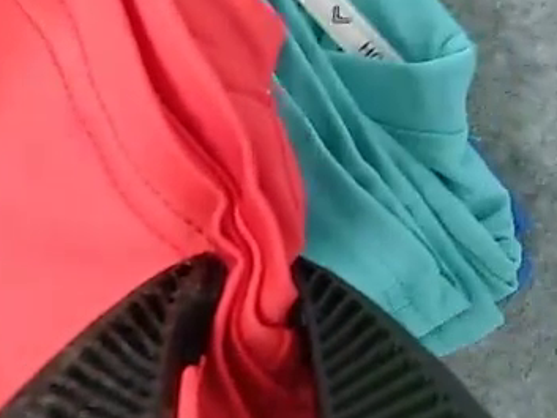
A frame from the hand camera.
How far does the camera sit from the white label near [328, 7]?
19.5 cm.
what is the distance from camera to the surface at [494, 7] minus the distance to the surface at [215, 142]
10.0 cm.
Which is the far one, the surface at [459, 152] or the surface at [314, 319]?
The surface at [459, 152].
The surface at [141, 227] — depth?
14.7 cm.
